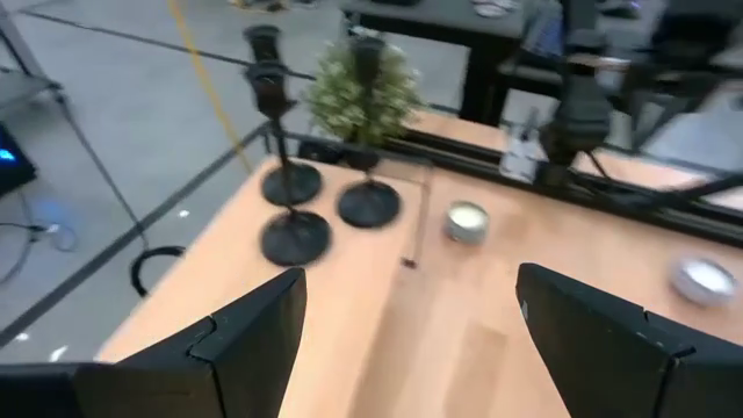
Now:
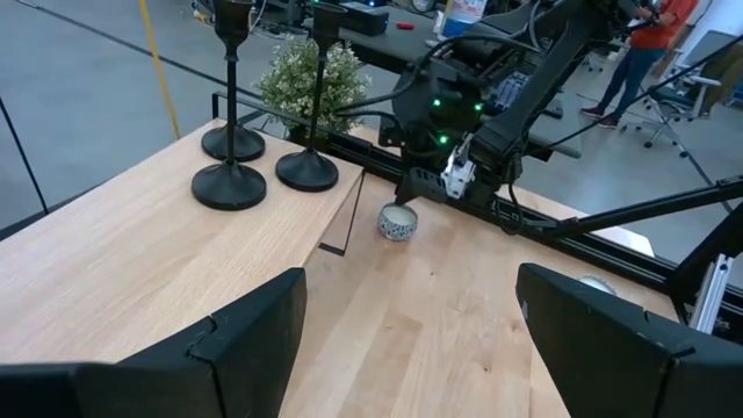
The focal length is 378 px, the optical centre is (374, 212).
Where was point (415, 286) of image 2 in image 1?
[493, 292]
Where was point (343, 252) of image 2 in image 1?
[414, 264]
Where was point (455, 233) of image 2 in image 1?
[529, 222]
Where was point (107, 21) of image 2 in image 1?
[153, 28]
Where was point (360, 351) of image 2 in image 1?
[446, 372]
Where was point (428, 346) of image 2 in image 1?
[516, 360]
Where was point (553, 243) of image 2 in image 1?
[649, 219]
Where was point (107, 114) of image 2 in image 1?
[170, 122]
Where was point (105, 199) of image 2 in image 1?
[186, 273]
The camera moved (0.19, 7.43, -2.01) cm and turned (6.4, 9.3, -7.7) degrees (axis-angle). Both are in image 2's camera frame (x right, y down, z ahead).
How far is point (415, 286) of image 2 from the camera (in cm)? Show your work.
In image 1: (493, 292)
Lens distortion: small
Without the rotation = (493, 292) rotated by (-6.4, -9.3, 7.7) degrees = (417, 345)
Disparity in y = 345 - 286 = 59 px
Pixels from centre = 345 - 212 = 133 px
Depth = (focal length * move down - pixels from centre * move ahead) / disparity = (378 * 7.43 - 133 * (-2.01)) / 59 = (2808.54 - (-267.33)) / 59 = 3075.87 / 59 = 52.1 cm
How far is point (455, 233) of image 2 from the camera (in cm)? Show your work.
In image 1: (529, 222)
Lens distortion: small
Without the rotation = (529, 222) rotated by (-6.4, -9.3, 7.7) degrees = (457, 279)
Disparity in y = 279 - 233 = 46 px
Pixels from centre = 279 - 212 = 67 px
Depth = (focal length * move down - pixels from centre * move ahead) / disparity = (378 * 7.43 - 67 * (-2.01)) / 46 = (2808.54 - (-134.67)) / 46 = 2943.21 / 46 = 64.0 cm
